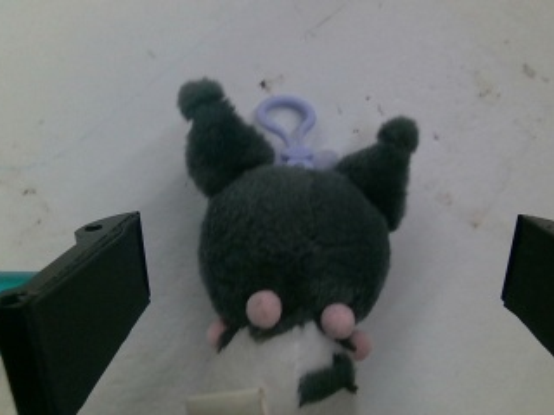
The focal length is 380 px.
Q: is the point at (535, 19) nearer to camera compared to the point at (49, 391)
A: no
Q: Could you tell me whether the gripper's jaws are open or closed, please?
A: Open
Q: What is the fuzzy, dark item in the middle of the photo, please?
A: A plush toy keychain
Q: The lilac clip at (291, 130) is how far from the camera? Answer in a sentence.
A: I'd say 179 millimetres.
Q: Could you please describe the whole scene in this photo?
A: A dark plush toy with two pointed, pom-pom-tipped ears and small pink balls lies on a pale, slightly marked surface. A lilac clip is attached near its head. Black gripper jaws are visible at the left and right edges, and a bit of something teal shows at the far left.
